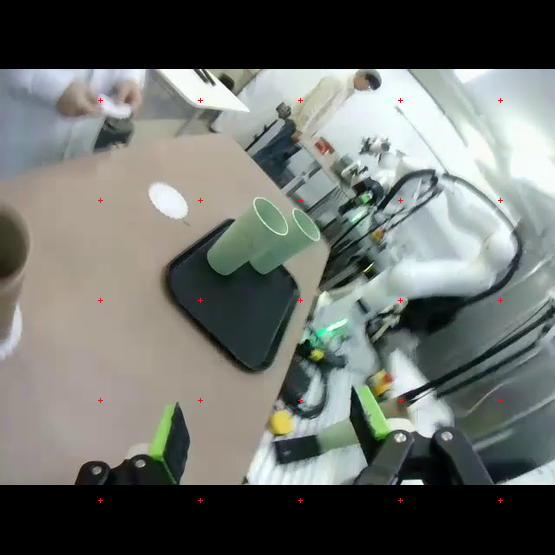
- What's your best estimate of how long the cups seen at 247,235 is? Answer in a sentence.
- Taking its longest dimension, the cups seen at 247,235 measures about 16.2 cm.
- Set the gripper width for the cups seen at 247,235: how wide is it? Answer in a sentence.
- To fit around the cups seen at 247,235, the fingers should spread 7.0 cm.
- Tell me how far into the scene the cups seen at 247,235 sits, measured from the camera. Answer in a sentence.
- Along the camera's viewing axis, the cups seen at 247,235 is 55.5 cm out.
